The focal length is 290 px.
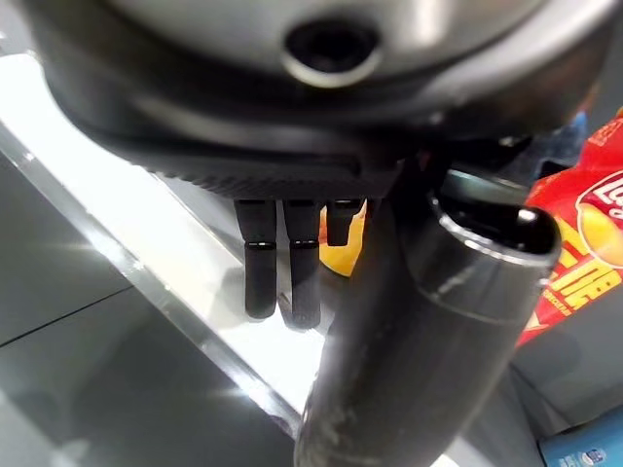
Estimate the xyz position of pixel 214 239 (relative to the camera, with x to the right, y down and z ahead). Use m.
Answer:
(-0.056, -0.004, 0.150)

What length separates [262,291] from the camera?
0.420ft

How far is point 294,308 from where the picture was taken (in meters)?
0.14

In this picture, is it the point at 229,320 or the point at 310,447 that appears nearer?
the point at 310,447

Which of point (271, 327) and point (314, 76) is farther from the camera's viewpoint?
point (271, 327)

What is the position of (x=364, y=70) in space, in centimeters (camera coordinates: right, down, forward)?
(0.6, -2.5, 4.2)

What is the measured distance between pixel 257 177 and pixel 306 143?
17 millimetres

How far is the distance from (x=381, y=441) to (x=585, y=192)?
14.0 centimetres

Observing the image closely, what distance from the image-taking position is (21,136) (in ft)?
0.42

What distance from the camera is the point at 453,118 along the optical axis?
0.05 meters

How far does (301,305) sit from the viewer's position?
13.5cm

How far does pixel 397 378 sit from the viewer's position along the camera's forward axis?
5.8 centimetres

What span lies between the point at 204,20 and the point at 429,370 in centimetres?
6.4

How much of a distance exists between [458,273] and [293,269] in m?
0.09

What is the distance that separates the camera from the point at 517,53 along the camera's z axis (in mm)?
39

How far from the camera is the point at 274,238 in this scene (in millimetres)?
128

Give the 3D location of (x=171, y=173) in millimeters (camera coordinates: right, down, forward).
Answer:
(-32, -16, 63)

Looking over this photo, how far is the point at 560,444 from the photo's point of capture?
23.6 centimetres

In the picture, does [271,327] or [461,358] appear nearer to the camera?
[461,358]

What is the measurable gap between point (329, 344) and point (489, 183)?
50 mm

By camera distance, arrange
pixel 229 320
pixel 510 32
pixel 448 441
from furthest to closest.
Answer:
pixel 229 320 > pixel 448 441 > pixel 510 32

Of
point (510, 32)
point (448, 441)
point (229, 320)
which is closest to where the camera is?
point (510, 32)

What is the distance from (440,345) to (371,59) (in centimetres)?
4.7
